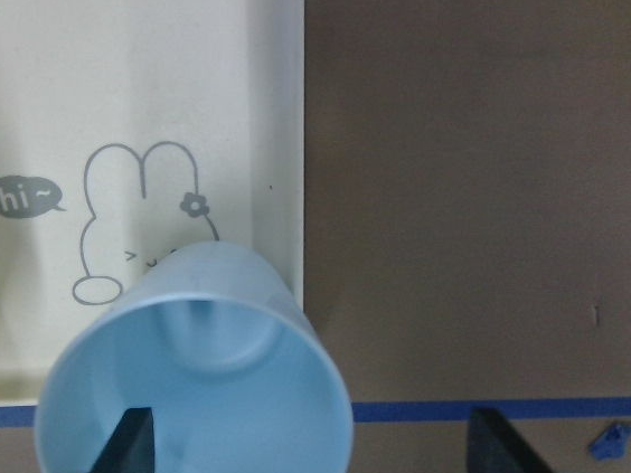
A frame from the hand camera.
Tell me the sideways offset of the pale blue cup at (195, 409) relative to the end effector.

Around 4 centimetres left.

